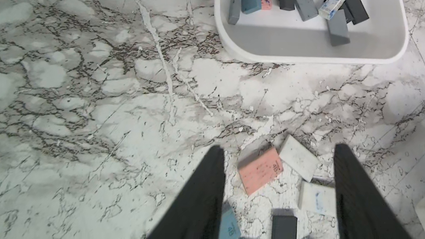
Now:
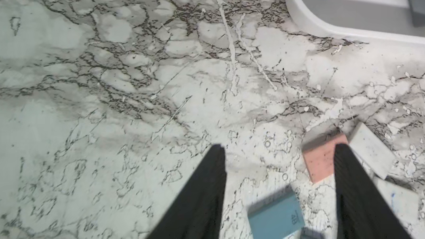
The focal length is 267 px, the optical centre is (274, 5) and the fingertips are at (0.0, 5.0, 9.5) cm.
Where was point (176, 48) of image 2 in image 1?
[113, 87]
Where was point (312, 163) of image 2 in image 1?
[246, 177]
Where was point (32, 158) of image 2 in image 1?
out of view
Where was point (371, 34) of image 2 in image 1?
[293, 58]
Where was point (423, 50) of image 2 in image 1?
[340, 66]
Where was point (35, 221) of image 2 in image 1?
out of view
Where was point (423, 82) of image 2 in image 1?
[341, 93]
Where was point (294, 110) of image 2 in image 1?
[230, 132]
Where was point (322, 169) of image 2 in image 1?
[255, 182]
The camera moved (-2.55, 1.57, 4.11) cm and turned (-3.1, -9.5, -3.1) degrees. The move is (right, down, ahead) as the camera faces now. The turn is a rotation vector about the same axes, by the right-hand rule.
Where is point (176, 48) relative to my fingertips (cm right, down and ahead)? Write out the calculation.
In image 1: (113, 87)
Lens distortion: small, but non-square pixels can throw off triangulation
Estimated depth ≈ 24.9 cm
Right of the camera ≈ -9.2 cm
Down from the camera ≈ 3.8 cm
From the fingertips = (right, down, depth) − fingertips = (-9.2, 3.8, 24.9) − (0.0, 5.0, 9.5) = (-9.2, -1.2, 15.4) cm
Between the fingers? no
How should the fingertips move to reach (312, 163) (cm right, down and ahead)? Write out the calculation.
In image 1: (246, 177)
Lens distortion: small
Without the rotation = (246, 177) rotated by (3.1, 9.5, 3.1) degrees = (282, 156)
Disparity in x = 282 − 312 = -30 px
Pixels from centre = 282 − 274 = 8 px
Depth = (focal length × move right − pixels from centre × move ahead) / disparity = (267 × (-2.55) − 8 × 4.11) / (-30) = (-680.85 − 32.88) / (-30) = -713.73 / (-30) = 23.8 cm
Right of the camera ≈ 3.4 cm
Down from the camera ≈ 13.2 cm
From the fingertips = (right, down, depth) − fingertips = (3.4, 13.2, 23.8) − (0.0, 5.0, 9.5) = (3.4, 8.2, 14.3) cm
Between the fingers? no
